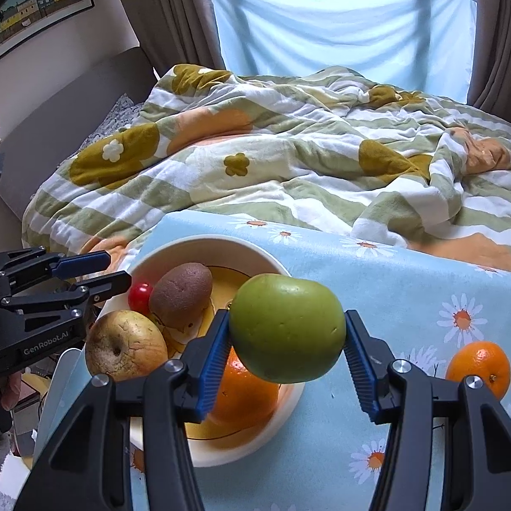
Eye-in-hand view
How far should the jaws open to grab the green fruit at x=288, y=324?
Approximately 4.7 centimeters
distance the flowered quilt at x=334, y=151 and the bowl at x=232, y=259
Approximately 45.0 centimeters
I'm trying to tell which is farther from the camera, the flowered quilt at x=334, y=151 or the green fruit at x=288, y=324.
The flowered quilt
